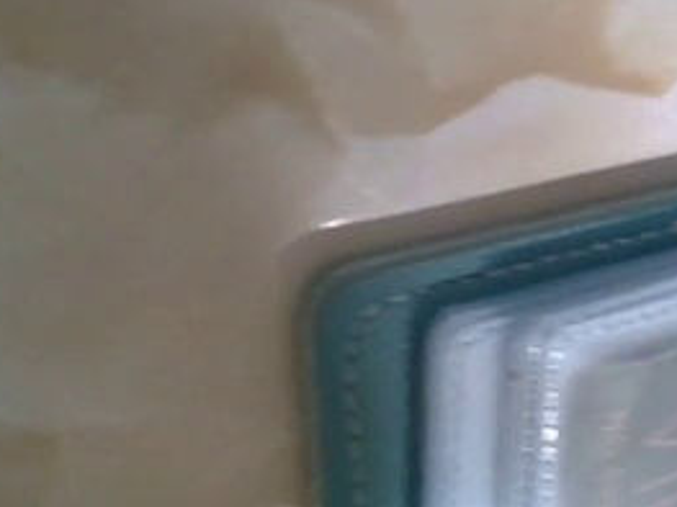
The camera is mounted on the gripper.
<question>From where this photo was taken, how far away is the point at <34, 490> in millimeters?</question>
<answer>approximately 89 millimeters</answer>
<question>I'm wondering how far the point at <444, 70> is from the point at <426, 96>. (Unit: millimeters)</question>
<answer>approximately 3 millimeters</answer>
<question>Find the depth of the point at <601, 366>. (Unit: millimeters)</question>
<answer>approximately 95 millimeters</answer>
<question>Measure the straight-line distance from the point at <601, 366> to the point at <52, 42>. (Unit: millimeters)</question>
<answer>approximately 55 millimeters</answer>
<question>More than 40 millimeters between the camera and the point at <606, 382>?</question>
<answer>yes</answer>
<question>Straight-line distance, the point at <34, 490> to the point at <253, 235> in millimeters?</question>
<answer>approximately 28 millimeters</answer>
